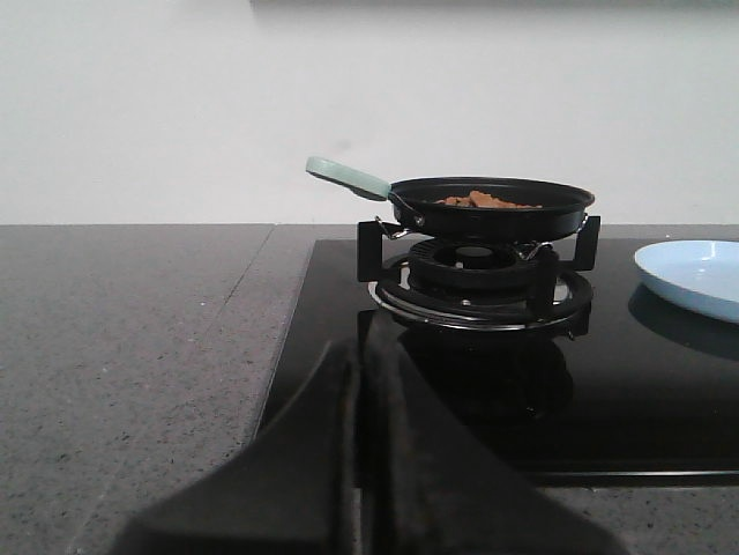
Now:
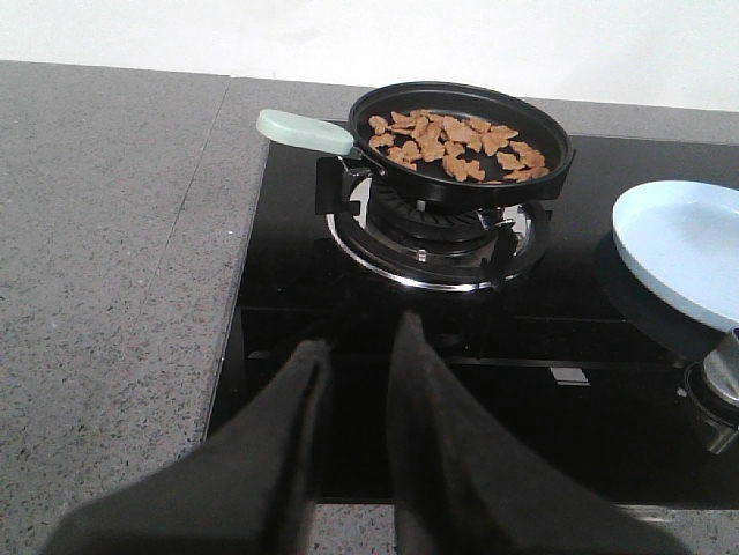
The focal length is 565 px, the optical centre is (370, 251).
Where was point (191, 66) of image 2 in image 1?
[239, 218]
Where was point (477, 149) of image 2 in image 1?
hidden
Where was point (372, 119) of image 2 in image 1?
hidden
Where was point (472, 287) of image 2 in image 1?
[521, 327]
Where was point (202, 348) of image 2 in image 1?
[251, 380]
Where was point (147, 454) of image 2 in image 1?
[193, 454]
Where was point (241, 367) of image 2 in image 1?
[292, 389]
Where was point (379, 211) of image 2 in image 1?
[419, 271]
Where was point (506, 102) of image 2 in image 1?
[529, 186]
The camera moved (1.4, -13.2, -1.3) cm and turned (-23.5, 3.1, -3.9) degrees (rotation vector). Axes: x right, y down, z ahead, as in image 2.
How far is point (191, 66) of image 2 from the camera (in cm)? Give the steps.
Match in image 1: (239, 218)
Lens distortion: small
Without the rotation = (239, 218) rotated by (23.5, -3.1, 3.9) degrees = (199, -49)
Shift in y = -49 − 66 = -115 px
Pixels from centre = -49 − 251 = -300 px
Depth = (focal length × move down − pixels from centre × move ahead) ÷ shift = (565 × (-13.2) − (-300) × (-1.3)) ÷ (-115) = (-7458 − 390) ÷ (-115) = -7848 ÷ (-115) = 68.2 cm
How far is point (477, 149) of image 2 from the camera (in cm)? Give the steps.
Match in image 1: hidden, so can't triangulate
Depth by eye ≈ 43.5 cm
